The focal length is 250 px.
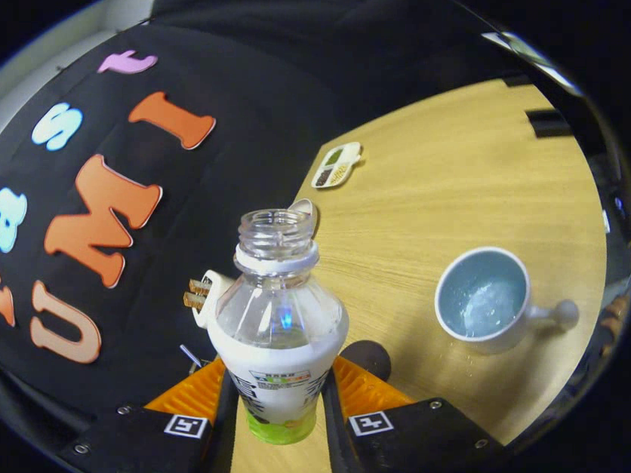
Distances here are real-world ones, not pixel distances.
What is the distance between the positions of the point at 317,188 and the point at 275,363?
2.296ft

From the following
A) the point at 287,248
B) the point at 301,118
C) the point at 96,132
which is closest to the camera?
the point at 287,248

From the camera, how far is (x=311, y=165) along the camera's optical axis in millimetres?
923

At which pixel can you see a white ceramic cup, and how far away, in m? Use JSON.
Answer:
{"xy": [487, 298], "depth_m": 0.216}

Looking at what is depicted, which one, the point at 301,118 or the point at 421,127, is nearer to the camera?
the point at 421,127

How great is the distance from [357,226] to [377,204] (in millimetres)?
71

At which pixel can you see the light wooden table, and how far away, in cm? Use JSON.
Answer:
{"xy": [454, 176], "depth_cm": 39.7}

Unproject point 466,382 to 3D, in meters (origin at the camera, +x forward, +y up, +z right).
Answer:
(0.191, -0.180, 0.182)

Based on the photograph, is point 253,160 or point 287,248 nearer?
point 287,248

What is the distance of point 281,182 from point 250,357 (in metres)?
0.823

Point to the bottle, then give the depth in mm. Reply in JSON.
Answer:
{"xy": [278, 313], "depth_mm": 85}

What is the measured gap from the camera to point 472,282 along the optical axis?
21.3cm

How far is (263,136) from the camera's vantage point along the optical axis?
2.711 ft

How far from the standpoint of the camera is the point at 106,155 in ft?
1.743

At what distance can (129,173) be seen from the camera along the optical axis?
57.6cm

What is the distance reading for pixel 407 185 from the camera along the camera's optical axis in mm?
477

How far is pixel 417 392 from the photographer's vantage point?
0.225m

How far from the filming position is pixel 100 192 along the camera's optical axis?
20.52 inches

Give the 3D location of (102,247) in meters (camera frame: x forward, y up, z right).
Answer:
(0.521, -0.024, -0.611)

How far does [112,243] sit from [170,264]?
20.0 centimetres
